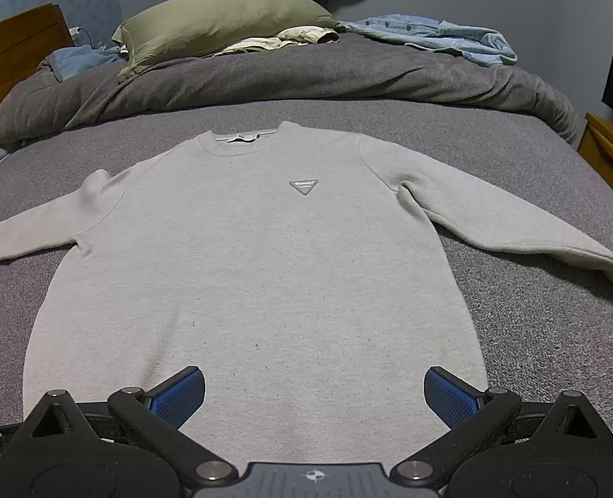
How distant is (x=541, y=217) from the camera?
0.45 metres

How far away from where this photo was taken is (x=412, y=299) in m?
0.36

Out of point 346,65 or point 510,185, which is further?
point 346,65

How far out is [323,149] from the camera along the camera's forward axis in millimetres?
614

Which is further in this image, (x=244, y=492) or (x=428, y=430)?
(x=428, y=430)

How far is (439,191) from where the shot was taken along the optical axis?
479 millimetres

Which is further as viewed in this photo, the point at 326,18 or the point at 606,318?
the point at 326,18

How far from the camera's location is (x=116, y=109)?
89.3 centimetres

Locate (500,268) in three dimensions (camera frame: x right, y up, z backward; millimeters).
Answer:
(246, -19, -391)

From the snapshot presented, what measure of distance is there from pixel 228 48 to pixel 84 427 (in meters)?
1.19

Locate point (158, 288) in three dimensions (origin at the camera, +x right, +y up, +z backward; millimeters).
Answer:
(-183, -45, -399)

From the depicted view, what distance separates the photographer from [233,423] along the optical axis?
0.27 m

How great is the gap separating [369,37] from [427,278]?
44.01 inches

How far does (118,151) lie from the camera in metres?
0.75

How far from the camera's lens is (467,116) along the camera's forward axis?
0.76m

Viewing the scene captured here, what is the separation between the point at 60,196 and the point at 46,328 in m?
0.41

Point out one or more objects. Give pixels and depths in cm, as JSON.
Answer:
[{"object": "rolled dark grey duvet", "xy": [290, 78], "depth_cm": 81.8}, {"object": "green pillow", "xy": [221, 27], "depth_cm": 94.4}]

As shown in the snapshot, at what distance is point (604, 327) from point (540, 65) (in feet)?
8.82
